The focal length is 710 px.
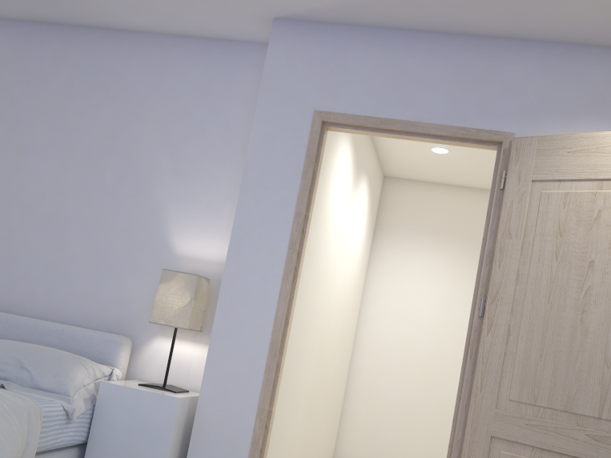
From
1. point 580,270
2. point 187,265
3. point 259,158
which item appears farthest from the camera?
point 187,265

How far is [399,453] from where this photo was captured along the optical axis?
18.8 feet

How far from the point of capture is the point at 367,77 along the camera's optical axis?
344cm

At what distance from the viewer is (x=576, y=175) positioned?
2.96m

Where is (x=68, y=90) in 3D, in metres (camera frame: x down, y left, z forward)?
(-0.78, 1.35, 4.09)

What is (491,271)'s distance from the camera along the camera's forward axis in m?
3.13

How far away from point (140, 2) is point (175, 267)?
1.37 metres

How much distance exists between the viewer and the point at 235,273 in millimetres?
3377

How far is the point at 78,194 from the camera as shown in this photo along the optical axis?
3.96 meters

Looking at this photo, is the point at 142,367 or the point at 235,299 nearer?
the point at 235,299

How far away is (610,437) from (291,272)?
1514mm

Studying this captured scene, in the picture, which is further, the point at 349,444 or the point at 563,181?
the point at 349,444

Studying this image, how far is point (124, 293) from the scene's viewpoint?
149 inches

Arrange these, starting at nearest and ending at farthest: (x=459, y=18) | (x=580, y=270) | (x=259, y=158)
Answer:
(x=580, y=270) < (x=459, y=18) < (x=259, y=158)

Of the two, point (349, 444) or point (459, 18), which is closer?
point (459, 18)

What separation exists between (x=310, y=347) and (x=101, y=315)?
1.19 meters

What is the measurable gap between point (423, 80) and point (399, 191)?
281 cm

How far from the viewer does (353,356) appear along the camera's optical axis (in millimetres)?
5951

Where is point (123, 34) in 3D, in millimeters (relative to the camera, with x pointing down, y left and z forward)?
(-1099, 1029, 4095)

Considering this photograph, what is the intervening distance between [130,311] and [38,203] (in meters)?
0.84

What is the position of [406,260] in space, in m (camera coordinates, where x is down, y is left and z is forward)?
(0.27, -0.86, 6.03)

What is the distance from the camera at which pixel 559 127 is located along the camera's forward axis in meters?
3.22

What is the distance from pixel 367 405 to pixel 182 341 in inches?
103
